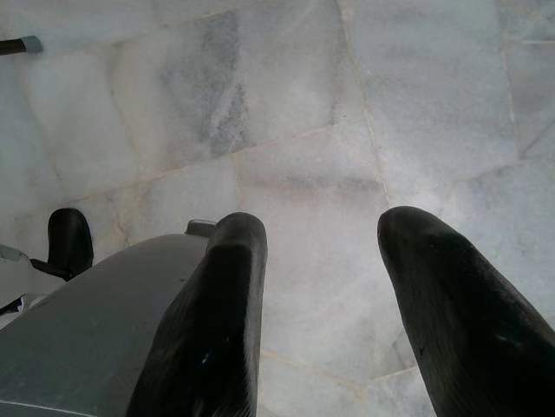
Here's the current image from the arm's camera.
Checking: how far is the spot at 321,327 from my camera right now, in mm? 622 millimeters.
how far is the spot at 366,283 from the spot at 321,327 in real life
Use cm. 11.2 centimeters.
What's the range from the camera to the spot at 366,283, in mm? 617 millimeters.
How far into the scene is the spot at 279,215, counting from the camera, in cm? 61.7 centimeters.
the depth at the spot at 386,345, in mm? 618 millimeters.
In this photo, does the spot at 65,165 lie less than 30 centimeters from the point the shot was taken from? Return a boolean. False
